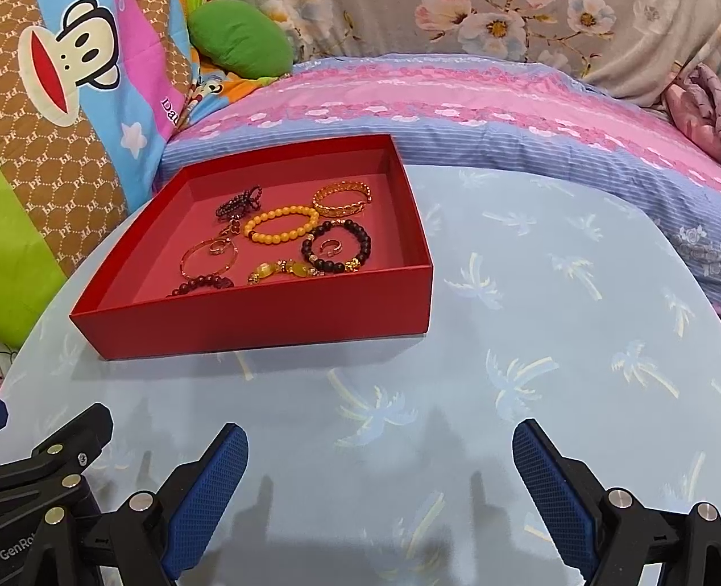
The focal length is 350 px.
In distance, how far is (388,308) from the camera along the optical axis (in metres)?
0.187

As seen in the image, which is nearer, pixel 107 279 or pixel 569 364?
pixel 569 364

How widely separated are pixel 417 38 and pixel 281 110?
730mm

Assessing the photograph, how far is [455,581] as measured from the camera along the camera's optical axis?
0.106m

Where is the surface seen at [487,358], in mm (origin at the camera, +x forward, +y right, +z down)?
(189, 72, 36)

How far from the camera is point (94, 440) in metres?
0.102

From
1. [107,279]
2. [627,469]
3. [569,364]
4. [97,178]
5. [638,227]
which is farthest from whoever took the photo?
[97,178]

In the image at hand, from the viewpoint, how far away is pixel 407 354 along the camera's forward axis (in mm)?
197

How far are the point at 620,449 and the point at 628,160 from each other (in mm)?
434

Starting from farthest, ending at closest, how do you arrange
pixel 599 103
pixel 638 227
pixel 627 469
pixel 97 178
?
1. pixel 599 103
2. pixel 97 178
3. pixel 638 227
4. pixel 627 469

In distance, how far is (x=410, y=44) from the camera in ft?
3.088

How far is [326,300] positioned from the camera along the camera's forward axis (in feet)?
0.598

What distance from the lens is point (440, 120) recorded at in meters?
0.430

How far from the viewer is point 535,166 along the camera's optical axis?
1.284 feet

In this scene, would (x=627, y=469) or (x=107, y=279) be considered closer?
(x=627, y=469)

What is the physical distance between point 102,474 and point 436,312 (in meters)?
0.236

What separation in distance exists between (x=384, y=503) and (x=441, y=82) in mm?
791

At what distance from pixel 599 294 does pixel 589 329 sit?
0.041 metres

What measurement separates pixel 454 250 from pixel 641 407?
0.577ft

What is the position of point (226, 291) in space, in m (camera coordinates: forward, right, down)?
(0.174, -0.070, -0.002)

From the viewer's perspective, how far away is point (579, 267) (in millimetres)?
241

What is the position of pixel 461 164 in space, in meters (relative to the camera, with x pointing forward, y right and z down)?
(0.415, 0.126, -0.166)

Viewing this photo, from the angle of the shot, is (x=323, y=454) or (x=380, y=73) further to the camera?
(x=380, y=73)
